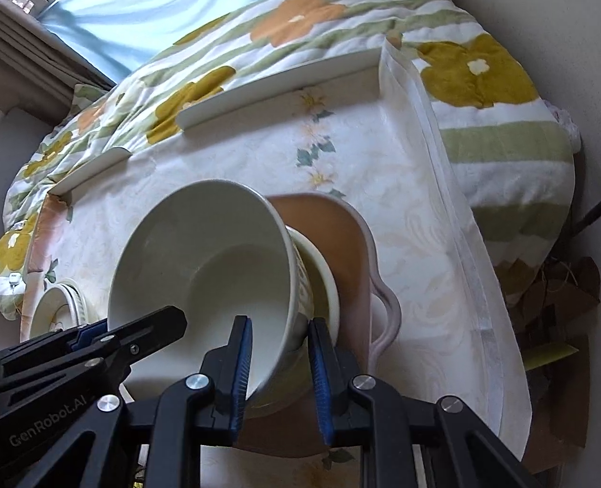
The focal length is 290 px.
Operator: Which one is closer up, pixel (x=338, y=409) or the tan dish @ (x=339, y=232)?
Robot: pixel (x=338, y=409)
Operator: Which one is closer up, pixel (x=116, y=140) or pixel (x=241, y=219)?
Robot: pixel (x=241, y=219)
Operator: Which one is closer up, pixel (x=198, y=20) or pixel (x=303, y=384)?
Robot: pixel (x=303, y=384)
